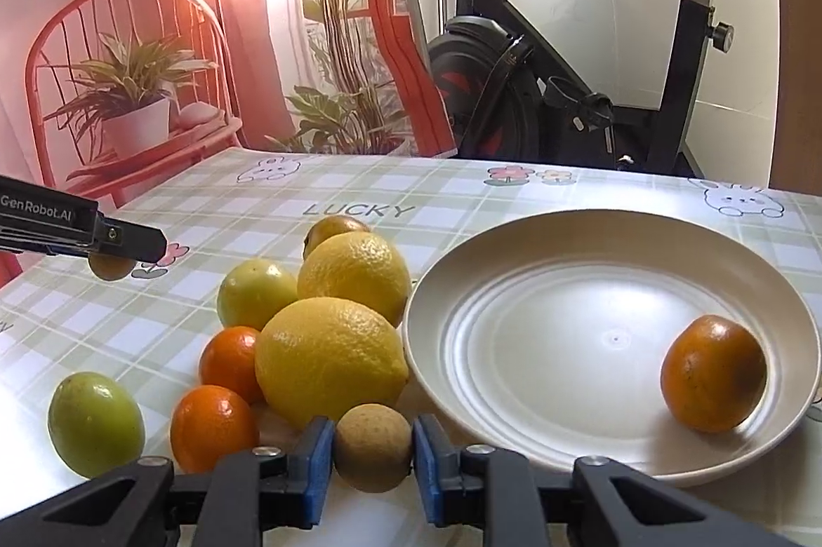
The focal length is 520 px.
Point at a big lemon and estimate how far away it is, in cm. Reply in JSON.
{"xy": [334, 360], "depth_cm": 19.1}
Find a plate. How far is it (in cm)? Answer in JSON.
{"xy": [512, 270], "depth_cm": 28.4}
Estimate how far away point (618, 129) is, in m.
0.97
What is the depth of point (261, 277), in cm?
26.2
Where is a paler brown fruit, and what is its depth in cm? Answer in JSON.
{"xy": [374, 446], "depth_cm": 12.0}
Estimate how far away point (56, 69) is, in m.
0.73
